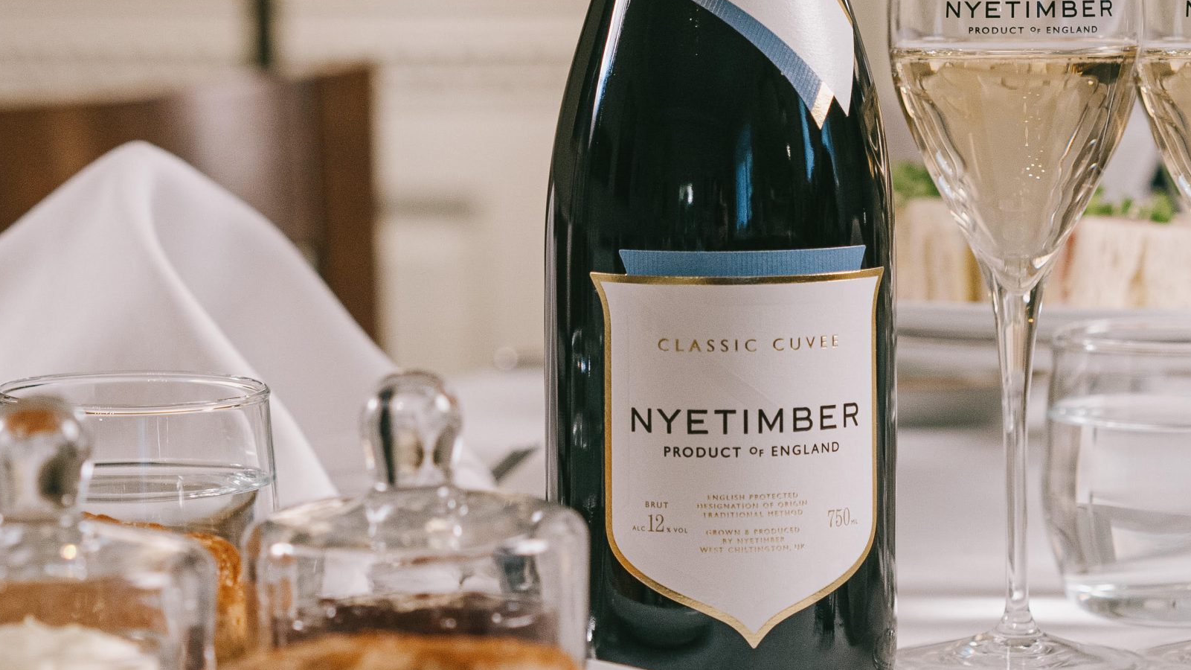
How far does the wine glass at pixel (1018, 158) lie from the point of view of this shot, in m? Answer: 0.852 m
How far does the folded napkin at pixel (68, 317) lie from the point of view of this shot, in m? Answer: 0.949 m
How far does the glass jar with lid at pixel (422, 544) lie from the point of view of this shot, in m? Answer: 0.685 m
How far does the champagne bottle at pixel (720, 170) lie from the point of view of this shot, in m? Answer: 0.850 m
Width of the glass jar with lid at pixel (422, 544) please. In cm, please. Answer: 6.9 cm
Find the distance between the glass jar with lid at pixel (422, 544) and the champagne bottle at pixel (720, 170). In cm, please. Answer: 19.1 cm
